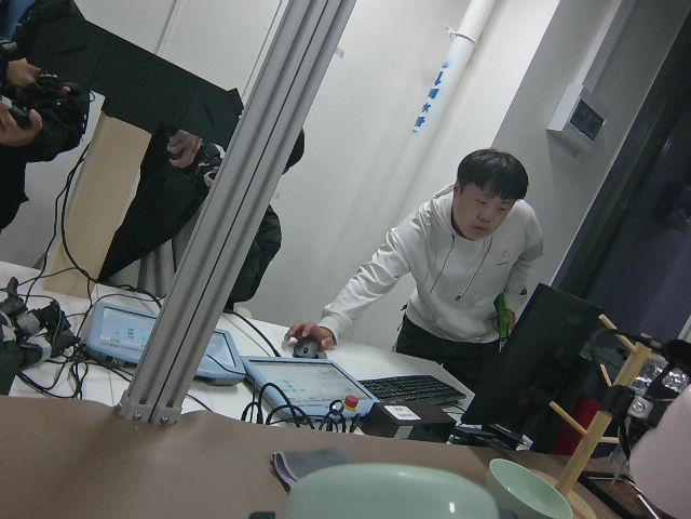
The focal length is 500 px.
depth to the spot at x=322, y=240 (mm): 2956
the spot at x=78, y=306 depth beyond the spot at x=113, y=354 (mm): 173
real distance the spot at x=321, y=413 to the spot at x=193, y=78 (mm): 740
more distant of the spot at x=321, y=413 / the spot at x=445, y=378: spot at x=445, y=378
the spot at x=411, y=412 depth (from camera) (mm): 1113
